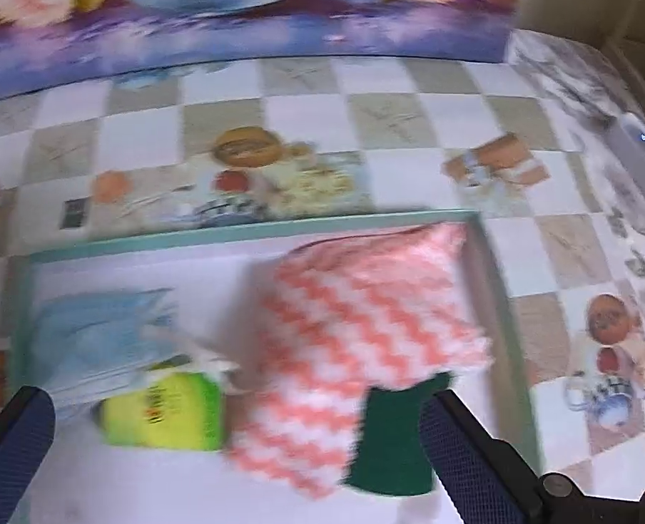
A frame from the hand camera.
<question>Let me know the depth of the teal-rimmed tray at pixel 504,323. Give it in cm. Tell me briefly.</question>
<answer>Roughly 25.3 centimeters.</answer>
<question>Please give distance of the yellow-green packet at pixel 164,411 from the light blue cloth at pixel 100,336. Give it in cm. Tell me briefly.</question>
<answer>I get 5.2 centimeters.</answer>
<question>Camera distance of the spot at pixel 496,312 in cm? Tell me briefly.</question>
<answer>About 26.0 centimeters.</answer>
<question>Depth reading at the pink zigzag cloth at pixel 356,329 in cm? Tell me briefly.</question>
<answer>I'd say 19.8 centimeters.</answer>
<question>Length of the straight line joining the teal-rimmed tray at pixel 504,323 and the pink zigzag cloth at pixel 356,329 in cm? Tell me briefly.</question>
<answer>That's roughly 11.2 centimeters.</answer>
